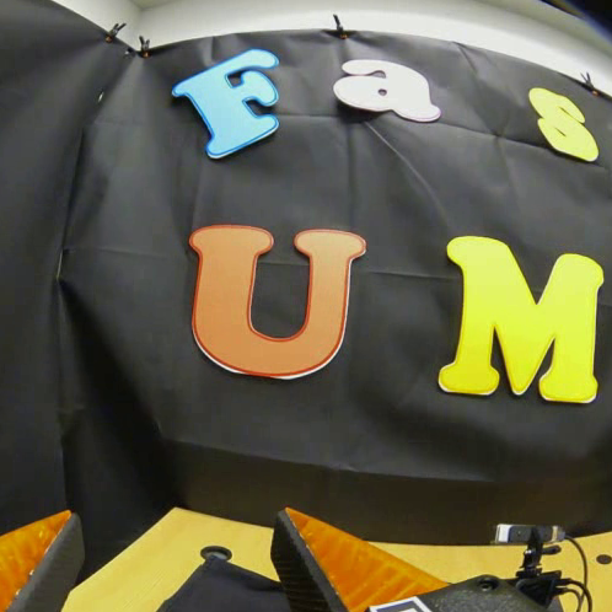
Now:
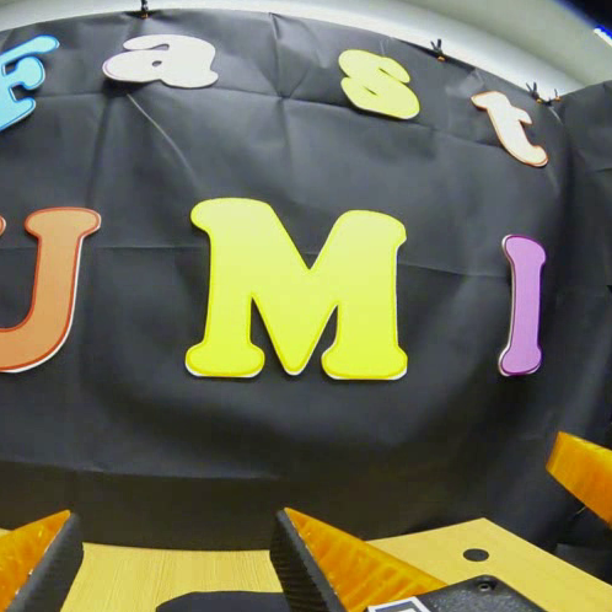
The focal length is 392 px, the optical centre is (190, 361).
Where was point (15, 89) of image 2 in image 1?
[249, 103]
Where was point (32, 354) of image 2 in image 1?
[304, 363]
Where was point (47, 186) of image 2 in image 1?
[307, 206]
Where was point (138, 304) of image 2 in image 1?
[399, 325]
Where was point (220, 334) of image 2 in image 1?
[468, 357]
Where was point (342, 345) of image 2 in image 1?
[555, 372]
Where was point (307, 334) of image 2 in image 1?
[532, 361]
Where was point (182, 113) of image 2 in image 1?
[422, 148]
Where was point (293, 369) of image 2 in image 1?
[518, 390]
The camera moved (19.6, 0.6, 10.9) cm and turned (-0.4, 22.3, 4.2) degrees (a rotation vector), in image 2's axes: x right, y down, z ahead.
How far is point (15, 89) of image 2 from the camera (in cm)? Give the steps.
In image 1: (249, 103)
Lens distortion: too large to triangulate
Depth by eye: about 61.7 cm
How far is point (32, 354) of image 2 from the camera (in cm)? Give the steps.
In image 1: (304, 363)
Lens distortion: too large to triangulate
Depth by eye: about 62.7 cm
